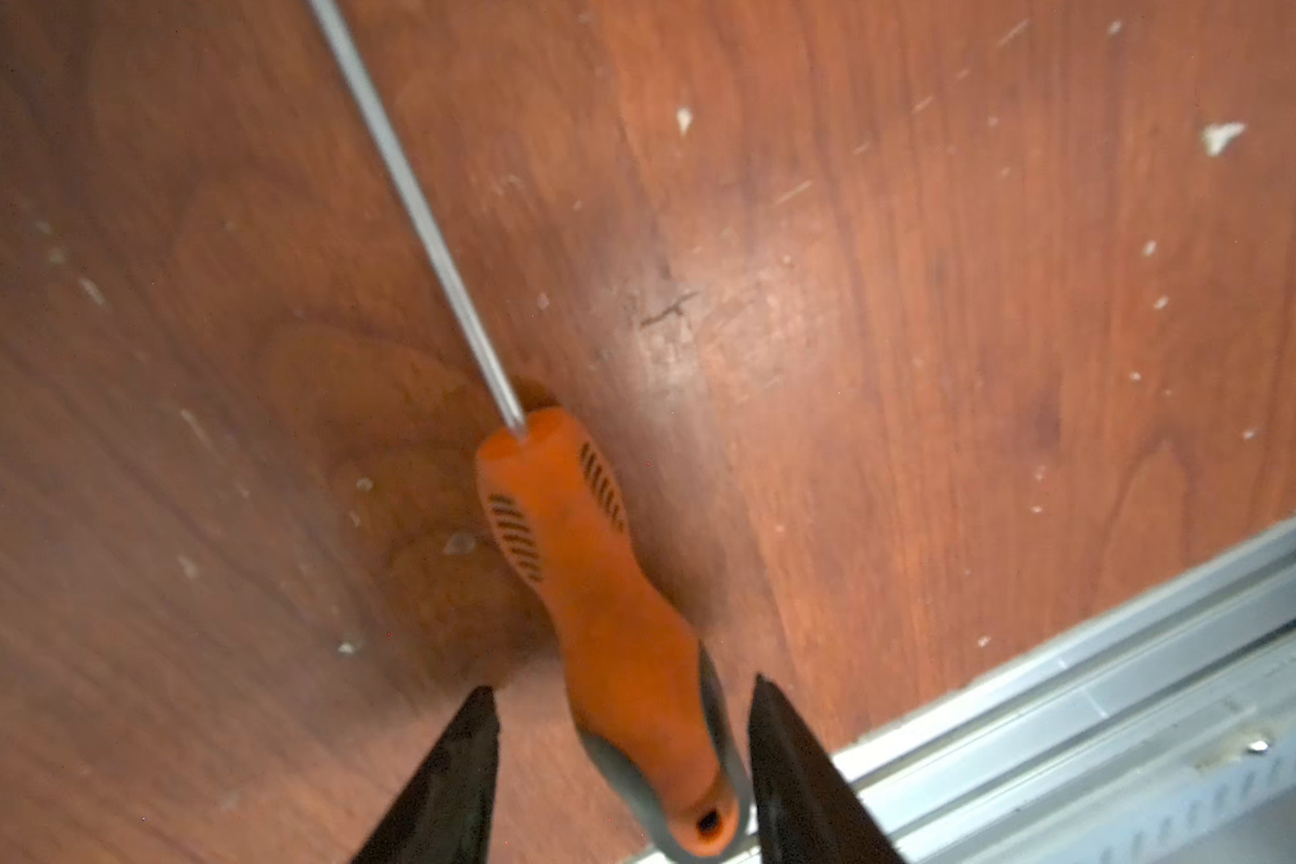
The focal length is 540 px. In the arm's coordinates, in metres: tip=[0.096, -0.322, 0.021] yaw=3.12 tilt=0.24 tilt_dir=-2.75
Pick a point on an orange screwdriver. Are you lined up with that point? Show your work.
Orange screwdriver: at (602, 593)
Where the gripper would land: (625, 704)
Error right in the image ≈ -0.003 m
Error up in the image ≈ 0.022 m
Image right, in the arm's axes = (cos(yaw), sin(yaw)) = (cos(3.12), sin(3.12)) = (-1.000, 0.022)
Image up, in the arm's axes = (-sin(yaw), cos(yaw)) = (-0.022, -1.000)
Move = error right × image right + error up × image up = -0.003 × (-1.000, 0.022) + 0.022 × (-0.022, -1.000) = (0.003, -0.022) m
Target = tip + move = (0.096, -0.322) + (0.003, -0.022) = (0.099, -0.344) m
Length of the move = √(0.003² + (-0.022)²) = 0.022 m
Lined up (within 0.02 m)? 0.022 ≥ 0.02, so no
